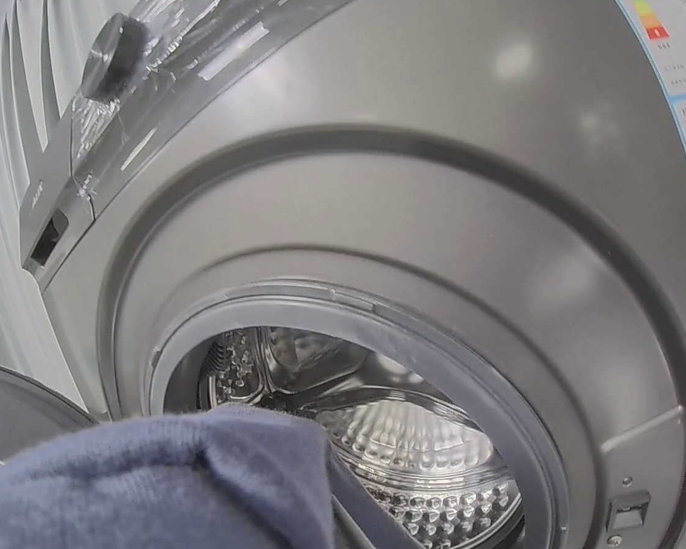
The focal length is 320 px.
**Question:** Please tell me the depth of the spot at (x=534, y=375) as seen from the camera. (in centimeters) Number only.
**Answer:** 12.4

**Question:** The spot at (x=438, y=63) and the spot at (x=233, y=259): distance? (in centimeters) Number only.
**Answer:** 13.5

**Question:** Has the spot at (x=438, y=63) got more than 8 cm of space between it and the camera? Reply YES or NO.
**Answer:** YES

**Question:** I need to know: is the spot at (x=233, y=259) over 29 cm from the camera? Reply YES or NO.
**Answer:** NO

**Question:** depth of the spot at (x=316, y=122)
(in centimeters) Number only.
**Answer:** 12.9

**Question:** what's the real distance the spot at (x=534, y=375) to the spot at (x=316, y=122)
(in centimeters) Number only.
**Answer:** 13.8

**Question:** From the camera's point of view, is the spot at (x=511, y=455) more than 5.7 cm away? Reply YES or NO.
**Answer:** YES

